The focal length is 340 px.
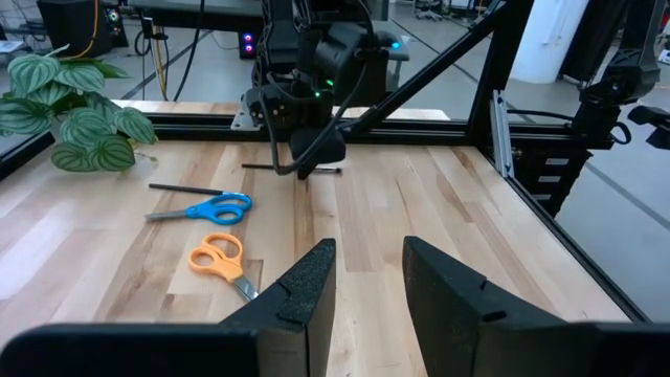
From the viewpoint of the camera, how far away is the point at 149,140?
0.483 metres

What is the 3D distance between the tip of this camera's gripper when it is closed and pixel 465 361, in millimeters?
49

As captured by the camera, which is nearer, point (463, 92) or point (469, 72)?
point (463, 92)

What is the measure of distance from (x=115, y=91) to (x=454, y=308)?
369.9 cm

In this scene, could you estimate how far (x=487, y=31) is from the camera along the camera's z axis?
0.519 m

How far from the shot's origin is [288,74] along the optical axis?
50.7 cm

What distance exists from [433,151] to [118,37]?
431.4cm

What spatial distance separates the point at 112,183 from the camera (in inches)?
18.00

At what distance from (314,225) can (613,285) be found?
33.7 centimetres

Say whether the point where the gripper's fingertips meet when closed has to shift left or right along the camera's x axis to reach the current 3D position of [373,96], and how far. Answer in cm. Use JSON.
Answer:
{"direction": "right", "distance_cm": 2.7}

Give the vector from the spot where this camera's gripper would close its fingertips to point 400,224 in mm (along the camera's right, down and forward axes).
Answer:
(68, 22, 317)

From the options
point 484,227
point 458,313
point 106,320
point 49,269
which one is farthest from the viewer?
point 484,227

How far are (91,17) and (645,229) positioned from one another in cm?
496.0

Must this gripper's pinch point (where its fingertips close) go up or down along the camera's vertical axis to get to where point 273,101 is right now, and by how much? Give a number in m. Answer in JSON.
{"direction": "up", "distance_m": 0.129}

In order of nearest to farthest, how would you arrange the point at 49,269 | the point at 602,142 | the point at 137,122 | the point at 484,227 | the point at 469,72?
the point at 49,269
the point at 484,227
the point at 137,122
the point at 602,142
the point at 469,72

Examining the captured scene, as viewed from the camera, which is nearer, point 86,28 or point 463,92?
point 463,92

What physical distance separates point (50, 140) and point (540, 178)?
868 millimetres

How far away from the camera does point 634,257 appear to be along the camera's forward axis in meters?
1.624

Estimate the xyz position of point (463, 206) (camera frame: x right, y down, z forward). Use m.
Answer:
(0.173, 0.021, 0.468)

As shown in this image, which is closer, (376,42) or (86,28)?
(376,42)

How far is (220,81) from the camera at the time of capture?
3231 millimetres

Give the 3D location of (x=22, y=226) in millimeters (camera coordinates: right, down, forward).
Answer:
(-356, 39, 378)

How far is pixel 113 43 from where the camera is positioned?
3.670 meters

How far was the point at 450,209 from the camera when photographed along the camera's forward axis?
459mm

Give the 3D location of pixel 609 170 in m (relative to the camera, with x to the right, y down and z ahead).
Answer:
(1.887, -0.150, 2.328)

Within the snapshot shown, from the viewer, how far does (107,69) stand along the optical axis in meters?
0.489

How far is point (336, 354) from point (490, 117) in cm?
48.8
